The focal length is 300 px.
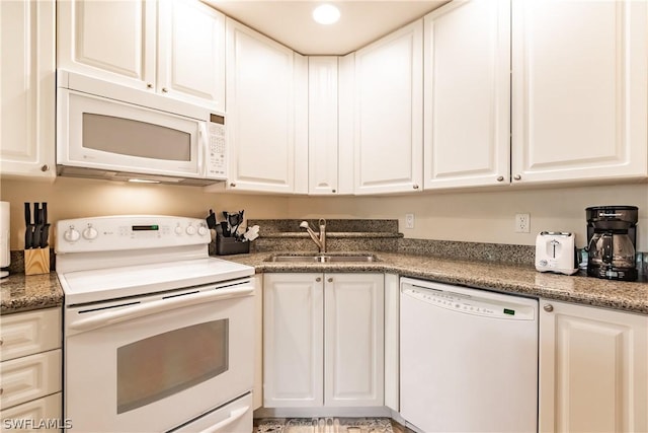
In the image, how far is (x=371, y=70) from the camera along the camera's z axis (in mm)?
2053

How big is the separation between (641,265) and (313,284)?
1.52 metres

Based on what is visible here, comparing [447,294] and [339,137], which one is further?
[339,137]

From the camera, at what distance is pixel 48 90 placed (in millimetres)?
1242

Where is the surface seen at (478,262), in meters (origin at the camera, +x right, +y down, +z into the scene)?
(0.92, 0.27, 1.82)

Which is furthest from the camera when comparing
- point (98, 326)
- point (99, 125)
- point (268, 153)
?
point (268, 153)

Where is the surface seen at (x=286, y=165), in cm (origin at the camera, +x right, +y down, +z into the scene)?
(-26, -35, 210)

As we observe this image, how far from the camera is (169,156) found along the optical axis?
61.6 inches

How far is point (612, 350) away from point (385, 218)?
1.50m

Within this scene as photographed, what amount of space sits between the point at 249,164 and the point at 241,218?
0.41m

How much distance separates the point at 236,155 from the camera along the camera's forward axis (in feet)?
6.13

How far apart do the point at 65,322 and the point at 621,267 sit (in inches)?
84.7

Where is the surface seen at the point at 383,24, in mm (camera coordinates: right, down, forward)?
(368, -1187, 1890)

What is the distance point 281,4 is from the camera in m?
1.71

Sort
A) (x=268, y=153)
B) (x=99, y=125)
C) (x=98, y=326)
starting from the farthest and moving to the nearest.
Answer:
1. (x=268, y=153)
2. (x=99, y=125)
3. (x=98, y=326)

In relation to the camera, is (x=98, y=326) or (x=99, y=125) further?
(x=99, y=125)

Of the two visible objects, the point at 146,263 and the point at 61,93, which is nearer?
the point at 61,93

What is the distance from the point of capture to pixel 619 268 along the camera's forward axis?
4.17ft

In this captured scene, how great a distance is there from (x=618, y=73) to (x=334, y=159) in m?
1.48

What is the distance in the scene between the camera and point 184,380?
134 cm

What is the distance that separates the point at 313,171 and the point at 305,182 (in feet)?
0.31

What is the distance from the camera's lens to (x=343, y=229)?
8.25 ft

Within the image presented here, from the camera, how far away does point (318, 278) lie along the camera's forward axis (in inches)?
67.0
